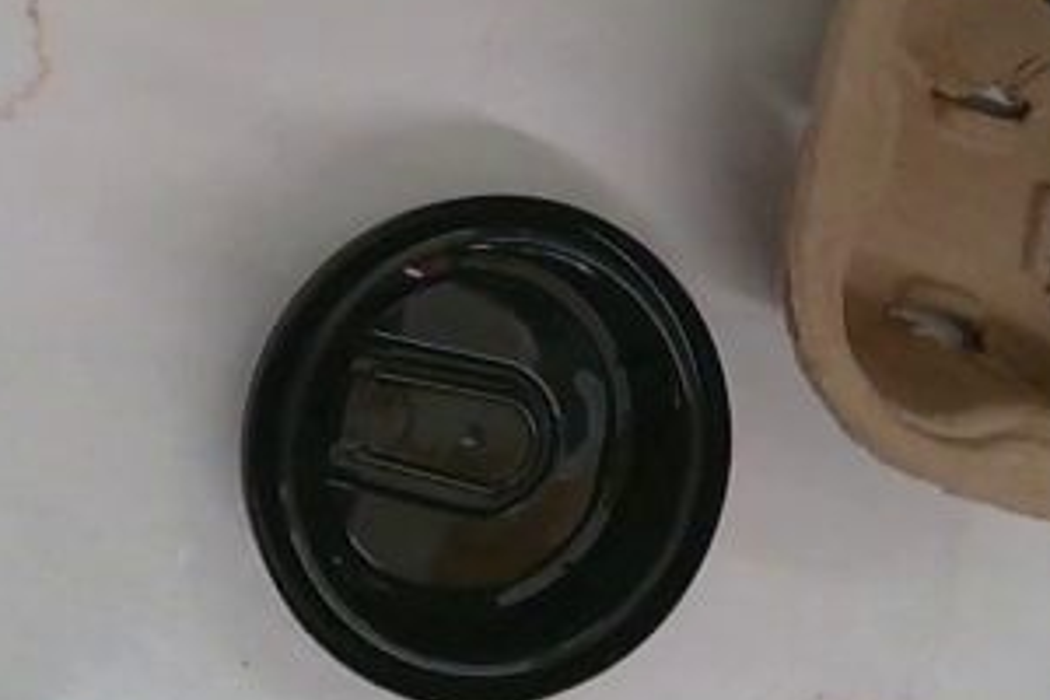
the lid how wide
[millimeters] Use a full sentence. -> The width across the lid works out to 88 millimetres.
